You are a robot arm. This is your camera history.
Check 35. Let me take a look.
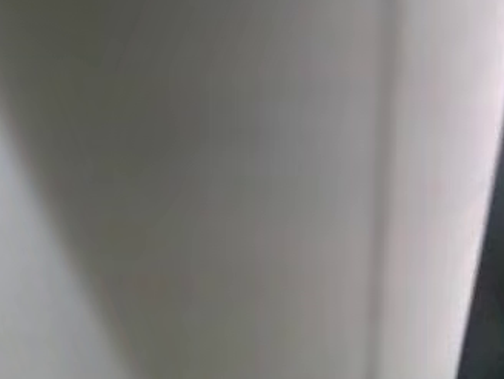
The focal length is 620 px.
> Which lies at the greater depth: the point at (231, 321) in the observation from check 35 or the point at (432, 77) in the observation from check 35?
the point at (432, 77) in the observation from check 35
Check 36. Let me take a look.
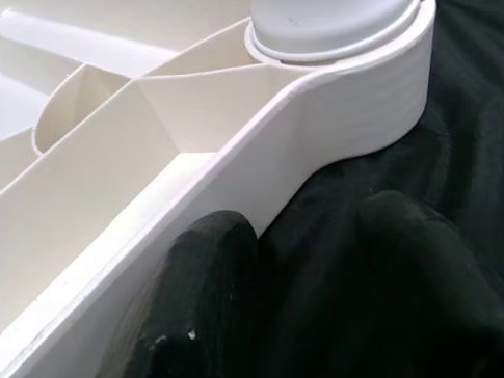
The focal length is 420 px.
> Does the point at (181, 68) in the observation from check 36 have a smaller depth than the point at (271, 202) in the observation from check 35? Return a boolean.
false
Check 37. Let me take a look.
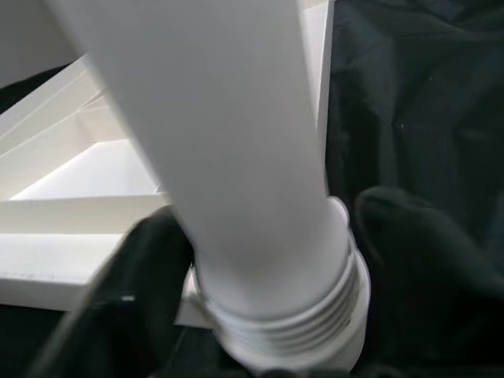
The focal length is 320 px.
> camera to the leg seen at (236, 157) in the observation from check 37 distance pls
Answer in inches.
2.3 inches
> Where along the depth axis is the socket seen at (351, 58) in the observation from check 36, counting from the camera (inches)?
4.2 inches
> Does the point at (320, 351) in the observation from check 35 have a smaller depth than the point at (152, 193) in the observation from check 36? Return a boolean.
true
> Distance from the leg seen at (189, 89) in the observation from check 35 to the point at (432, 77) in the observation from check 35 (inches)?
1.8 inches
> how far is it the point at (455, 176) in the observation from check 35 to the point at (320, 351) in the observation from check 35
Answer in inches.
1.3 inches
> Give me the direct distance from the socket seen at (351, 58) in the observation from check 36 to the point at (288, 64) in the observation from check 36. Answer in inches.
0.7 inches
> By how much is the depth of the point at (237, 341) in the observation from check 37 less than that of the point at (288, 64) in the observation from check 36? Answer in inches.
1.1 inches
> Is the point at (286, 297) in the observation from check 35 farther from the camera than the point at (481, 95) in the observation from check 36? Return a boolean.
false
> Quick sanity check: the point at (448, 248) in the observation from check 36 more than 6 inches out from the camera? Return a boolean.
false
